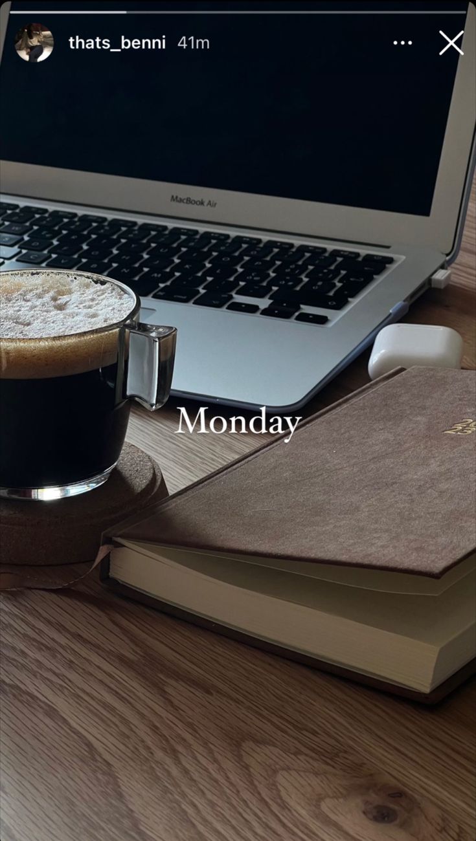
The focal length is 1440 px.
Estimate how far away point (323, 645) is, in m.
0.488
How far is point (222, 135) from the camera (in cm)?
87.9
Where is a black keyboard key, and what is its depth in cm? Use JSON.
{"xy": [310, 299], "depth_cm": 75.0}
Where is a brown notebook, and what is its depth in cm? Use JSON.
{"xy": [332, 539], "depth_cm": 48.1}
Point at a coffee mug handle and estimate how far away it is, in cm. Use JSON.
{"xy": [150, 363], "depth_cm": 54.2}
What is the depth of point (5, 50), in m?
0.961
